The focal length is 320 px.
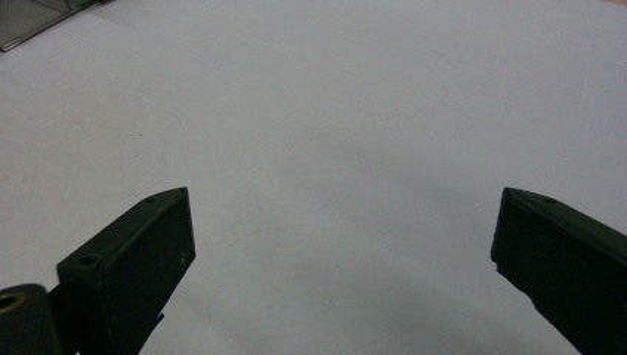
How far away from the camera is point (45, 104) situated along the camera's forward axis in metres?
0.202

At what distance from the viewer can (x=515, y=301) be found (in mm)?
124

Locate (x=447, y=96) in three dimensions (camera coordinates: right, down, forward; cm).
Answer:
(8.4, -5.0, 20.0)

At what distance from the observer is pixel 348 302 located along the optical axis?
12.5 centimetres

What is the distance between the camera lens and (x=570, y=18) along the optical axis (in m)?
0.257

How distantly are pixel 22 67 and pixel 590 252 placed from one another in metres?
0.323

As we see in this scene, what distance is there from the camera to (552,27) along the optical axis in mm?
249

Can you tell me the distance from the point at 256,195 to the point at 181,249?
71mm

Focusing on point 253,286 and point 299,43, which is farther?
point 299,43

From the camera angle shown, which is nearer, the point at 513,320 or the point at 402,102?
the point at 513,320

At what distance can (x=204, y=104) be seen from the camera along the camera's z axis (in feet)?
0.653

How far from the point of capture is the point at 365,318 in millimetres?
121

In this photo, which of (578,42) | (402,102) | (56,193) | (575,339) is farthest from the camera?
(578,42)

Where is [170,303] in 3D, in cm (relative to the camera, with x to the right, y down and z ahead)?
(-5.6, 5.0, 12.5)

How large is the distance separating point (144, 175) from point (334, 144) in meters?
0.101

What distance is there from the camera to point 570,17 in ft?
0.846

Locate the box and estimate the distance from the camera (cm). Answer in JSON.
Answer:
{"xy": [30, 19], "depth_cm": 26.5}

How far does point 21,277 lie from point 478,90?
25.5 centimetres
